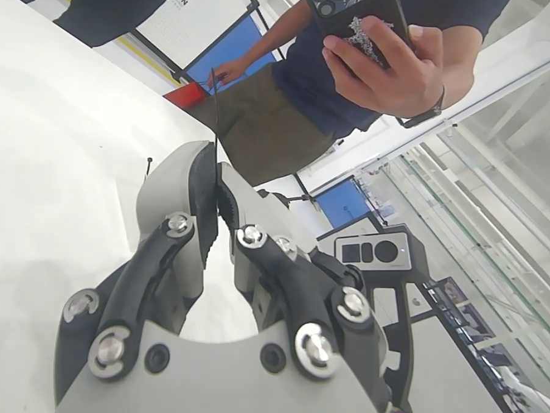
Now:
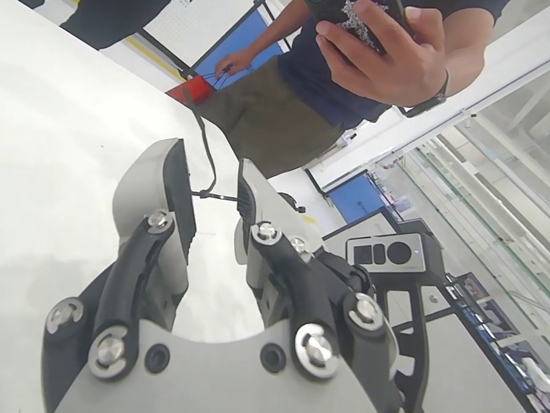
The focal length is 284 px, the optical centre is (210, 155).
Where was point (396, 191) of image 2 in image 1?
[381, 197]
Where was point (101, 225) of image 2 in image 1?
[100, 224]
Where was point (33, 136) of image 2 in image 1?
[33, 135]
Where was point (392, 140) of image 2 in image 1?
[378, 147]
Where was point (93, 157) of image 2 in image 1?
[92, 157]
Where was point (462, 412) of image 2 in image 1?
[443, 412]
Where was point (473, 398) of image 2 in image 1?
[453, 398]
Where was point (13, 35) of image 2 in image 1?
[13, 32]
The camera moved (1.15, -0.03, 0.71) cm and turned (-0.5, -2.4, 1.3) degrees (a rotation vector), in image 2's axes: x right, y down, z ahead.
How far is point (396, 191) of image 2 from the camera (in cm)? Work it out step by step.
Same point in image 1: (381, 197)
Lens distortion: small
With the camera's turn undone = (381, 197) rotated by (0.5, 2.4, -1.3) degrees = (398, 191)
Disparity in x = 398 - 396 = 2 px, too small to triangulate
Depth by eye ~ 388.4 cm
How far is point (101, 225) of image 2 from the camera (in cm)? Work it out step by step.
Same point in image 1: (100, 224)
Lens distortion: small
With the camera's turn undone = (100, 224) rotated by (0.5, 2.4, -1.3) degrees = (115, 223)
Disparity in x = 115 - 101 = 14 px
Pixels from centre = 115 - 210 = -95 px
Depth = (focal length * move right - pixels from centre * move ahead) / disparity = (284 * 1.15 - (-95) * 0.71) / 14 = (326.6 - (-67.45)) / 14 = 394.05 / 14 = 28.1 cm
